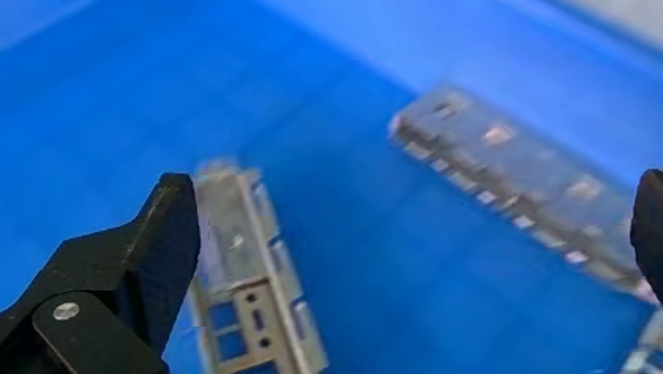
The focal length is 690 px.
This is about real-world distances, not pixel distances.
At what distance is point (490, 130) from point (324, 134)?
0.254ft

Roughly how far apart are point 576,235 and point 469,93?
0.283 ft

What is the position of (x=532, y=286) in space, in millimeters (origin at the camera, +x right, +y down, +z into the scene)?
(81, 40, 273)

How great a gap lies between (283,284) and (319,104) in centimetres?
11.6

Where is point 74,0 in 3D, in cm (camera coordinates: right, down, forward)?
(-14.1, -10.3, 38.4)

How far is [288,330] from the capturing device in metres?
0.244

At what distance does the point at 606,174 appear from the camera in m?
0.289

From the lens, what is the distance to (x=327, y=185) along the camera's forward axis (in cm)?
30.7

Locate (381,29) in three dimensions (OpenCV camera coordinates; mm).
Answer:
(25, -79, 341)

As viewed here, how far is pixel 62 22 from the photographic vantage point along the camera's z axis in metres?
0.378

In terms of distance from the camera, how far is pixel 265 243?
264 mm

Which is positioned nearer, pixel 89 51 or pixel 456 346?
pixel 456 346

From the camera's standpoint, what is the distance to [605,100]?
274 millimetres

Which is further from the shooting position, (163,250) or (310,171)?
(310,171)

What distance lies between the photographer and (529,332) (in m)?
0.261

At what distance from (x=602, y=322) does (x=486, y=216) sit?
6.3cm

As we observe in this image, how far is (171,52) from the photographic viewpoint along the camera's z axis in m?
0.363

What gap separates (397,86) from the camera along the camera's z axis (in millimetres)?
347

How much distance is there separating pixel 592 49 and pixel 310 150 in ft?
0.432

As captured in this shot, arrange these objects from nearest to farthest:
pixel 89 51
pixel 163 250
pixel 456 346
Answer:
pixel 163 250 < pixel 456 346 < pixel 89 51

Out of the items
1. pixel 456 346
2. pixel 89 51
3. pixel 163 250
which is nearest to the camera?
pixel 163 250

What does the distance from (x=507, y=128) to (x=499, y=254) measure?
0.061 metres
